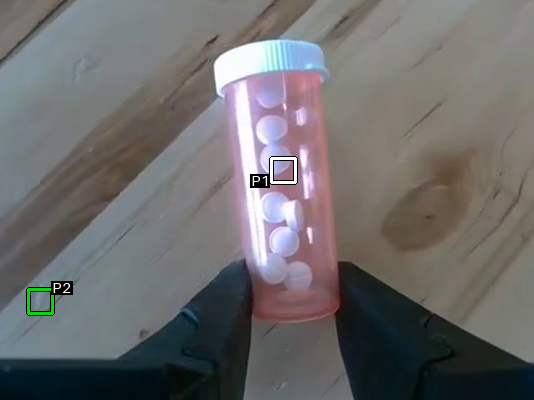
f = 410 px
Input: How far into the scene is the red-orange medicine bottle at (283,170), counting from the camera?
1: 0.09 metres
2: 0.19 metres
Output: 1
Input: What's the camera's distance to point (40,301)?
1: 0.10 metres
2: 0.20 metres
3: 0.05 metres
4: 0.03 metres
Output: 1
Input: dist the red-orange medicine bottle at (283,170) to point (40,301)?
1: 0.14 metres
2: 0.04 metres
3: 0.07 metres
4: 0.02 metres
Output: 3
